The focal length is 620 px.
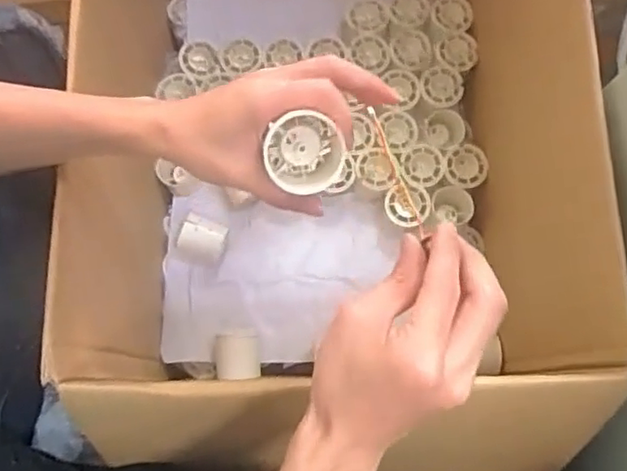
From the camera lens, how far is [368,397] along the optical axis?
12.19 inches

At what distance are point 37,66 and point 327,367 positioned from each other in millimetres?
338

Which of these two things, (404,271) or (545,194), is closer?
(404,271)

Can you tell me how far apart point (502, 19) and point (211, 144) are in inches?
21.76

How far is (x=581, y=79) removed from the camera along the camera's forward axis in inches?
30.62

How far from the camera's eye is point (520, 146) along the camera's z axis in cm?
84.0

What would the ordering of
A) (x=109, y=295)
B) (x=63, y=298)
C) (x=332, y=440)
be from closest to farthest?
1. (x=332, y=440)
2. (x=63, y=298)
3. (x=109, y=295)

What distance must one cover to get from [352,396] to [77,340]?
26.5cm

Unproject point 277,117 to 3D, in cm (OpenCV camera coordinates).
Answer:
(-2.3, -7.4, 39.2)

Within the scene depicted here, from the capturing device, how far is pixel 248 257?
0.800m

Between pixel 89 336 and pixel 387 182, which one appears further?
pixel 387 182

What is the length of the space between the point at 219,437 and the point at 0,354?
0.798 ft

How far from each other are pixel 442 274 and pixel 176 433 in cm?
26.3

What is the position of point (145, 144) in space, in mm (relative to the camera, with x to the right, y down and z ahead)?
(-111, -61, 412)

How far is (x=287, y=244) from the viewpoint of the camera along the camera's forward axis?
0.806 m

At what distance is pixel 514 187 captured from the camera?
0.848 m

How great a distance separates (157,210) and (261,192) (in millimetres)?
407

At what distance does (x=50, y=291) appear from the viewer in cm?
45.3

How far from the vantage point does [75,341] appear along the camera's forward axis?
47.9 centimetres

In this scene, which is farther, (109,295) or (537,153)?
(537,153)

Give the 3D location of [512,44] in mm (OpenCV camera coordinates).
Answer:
(259, -250, 811)

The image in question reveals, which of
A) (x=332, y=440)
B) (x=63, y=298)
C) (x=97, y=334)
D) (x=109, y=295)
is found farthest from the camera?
(x=109, y=295)

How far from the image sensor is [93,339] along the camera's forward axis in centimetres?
52.3
